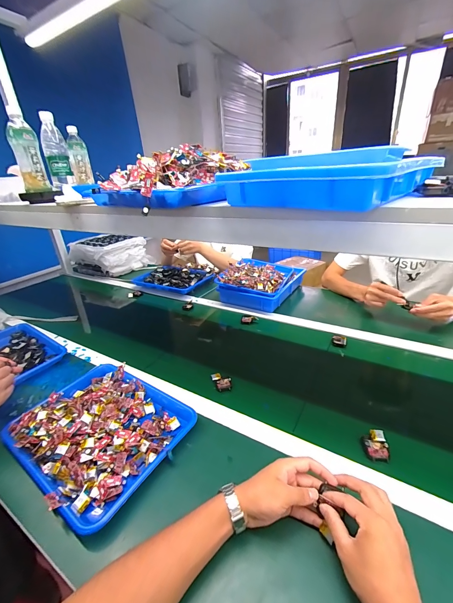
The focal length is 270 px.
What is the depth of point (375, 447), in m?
0.472
